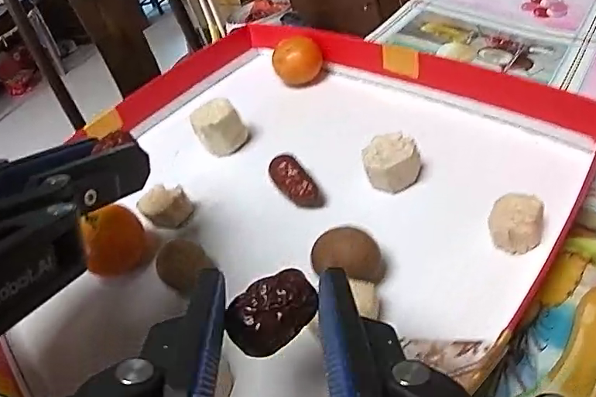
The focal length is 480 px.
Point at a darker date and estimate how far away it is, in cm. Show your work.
Pixel: (270, 313)
Opposite edges: (233, 343), (310, 281)
Size in the image = √((310 − 233)² + (343 − 281)²) = 99 px
Physical size ≈ 2.6 cm
Distance = focal length × physical size ÷ size in the image = 480 × 2.6 ÷ 99 = 12.6 cm
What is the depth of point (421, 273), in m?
0.171
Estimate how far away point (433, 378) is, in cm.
7.4
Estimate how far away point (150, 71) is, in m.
1.109
